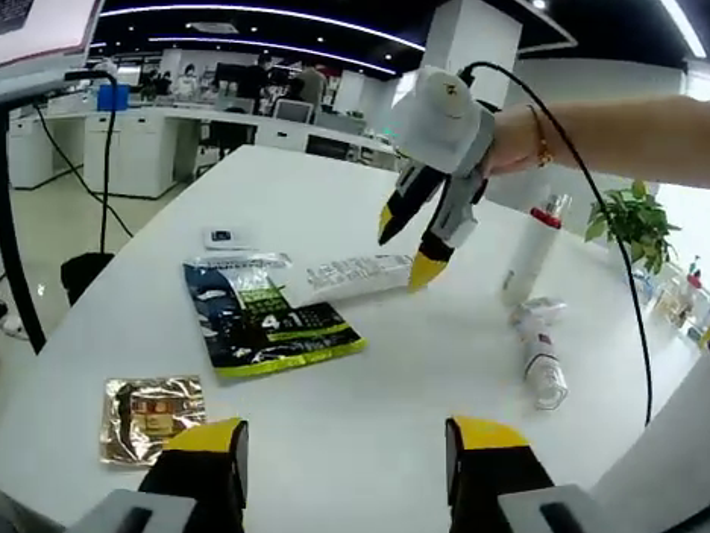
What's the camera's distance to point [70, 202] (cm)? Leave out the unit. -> 178.2
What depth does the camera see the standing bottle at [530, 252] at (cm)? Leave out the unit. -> 35.8
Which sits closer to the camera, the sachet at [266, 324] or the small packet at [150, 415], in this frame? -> small packet
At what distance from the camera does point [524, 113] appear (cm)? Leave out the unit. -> 23.2
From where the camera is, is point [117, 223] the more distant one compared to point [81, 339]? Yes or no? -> Yes.
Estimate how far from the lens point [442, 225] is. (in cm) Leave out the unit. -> 27.9
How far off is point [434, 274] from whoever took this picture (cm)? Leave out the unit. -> 30.4
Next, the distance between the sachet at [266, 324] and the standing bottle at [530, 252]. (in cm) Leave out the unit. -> 31.8
